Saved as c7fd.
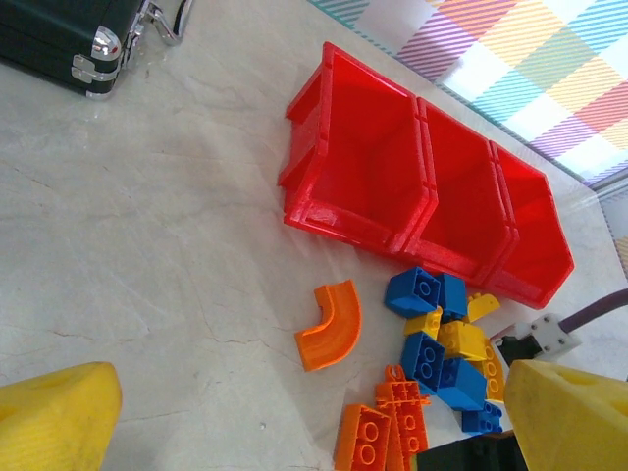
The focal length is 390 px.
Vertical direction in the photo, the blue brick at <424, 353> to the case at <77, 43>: up.
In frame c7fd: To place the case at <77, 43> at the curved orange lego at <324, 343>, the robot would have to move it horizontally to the right in the image.
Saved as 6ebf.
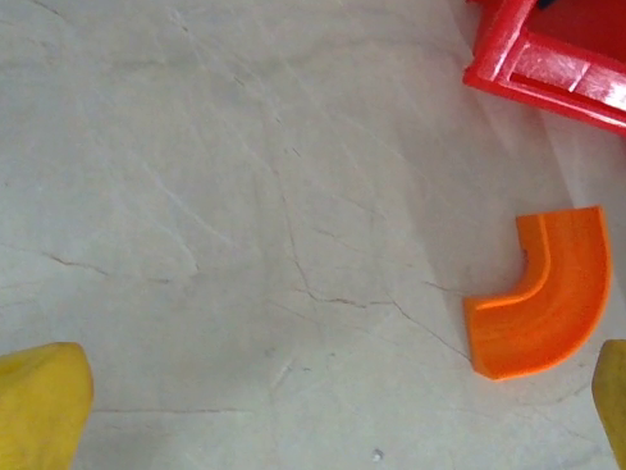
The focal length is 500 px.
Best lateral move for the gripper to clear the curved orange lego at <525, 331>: left.
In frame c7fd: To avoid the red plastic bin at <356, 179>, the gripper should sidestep left.
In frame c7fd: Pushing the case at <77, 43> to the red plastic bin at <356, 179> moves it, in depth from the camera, farther
